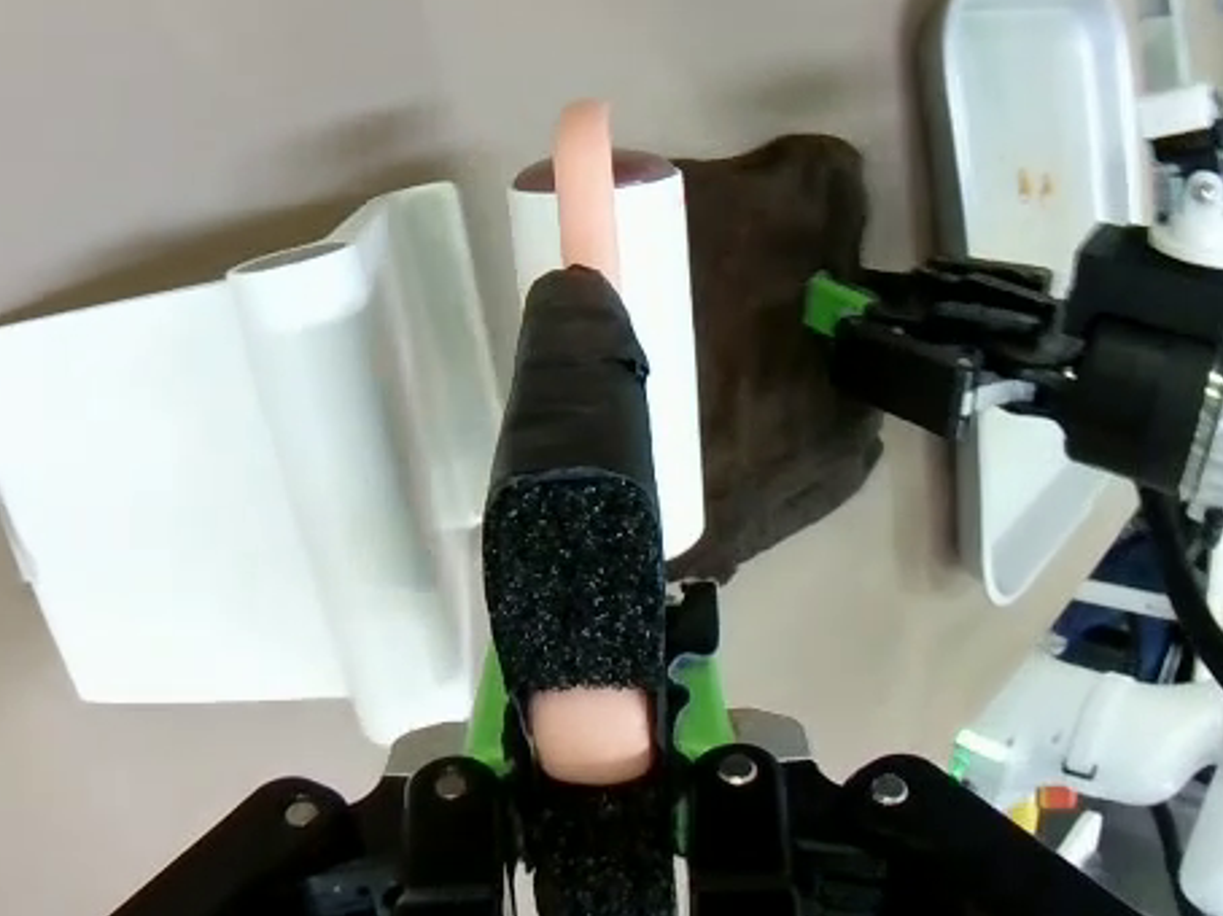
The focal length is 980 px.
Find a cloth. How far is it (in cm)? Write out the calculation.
Position in the image: (777, 211)
Endpoints: (774, 543), (779, 139)
Apparent span = √((779 − 774)² + (543 − 139)²) = 404 px
Physical span ≈ 16.8 cm
Depth = focal length × physical span ÷ apparent span = 980 × 16.8 ÷ 404 = 40.8 cm
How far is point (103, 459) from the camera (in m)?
0.21
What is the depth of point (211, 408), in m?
0.20
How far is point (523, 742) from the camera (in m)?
0.10
